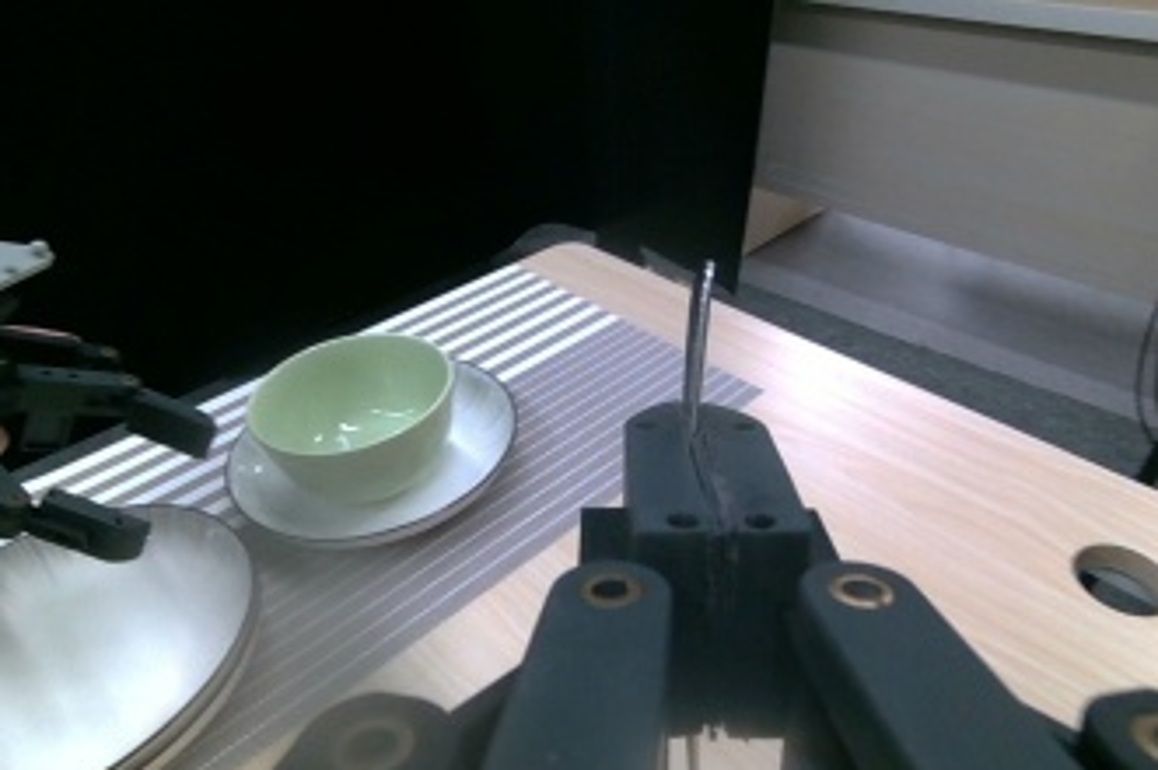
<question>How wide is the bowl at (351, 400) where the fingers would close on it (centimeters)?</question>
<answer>Around 12cm across.</answer>
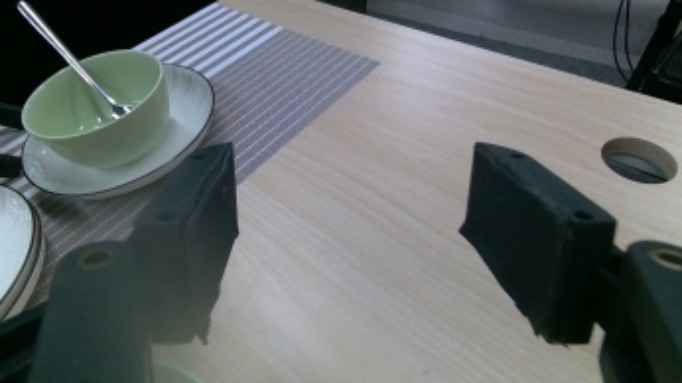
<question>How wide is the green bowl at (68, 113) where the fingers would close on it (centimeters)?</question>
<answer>Around 11cm across.</answer>
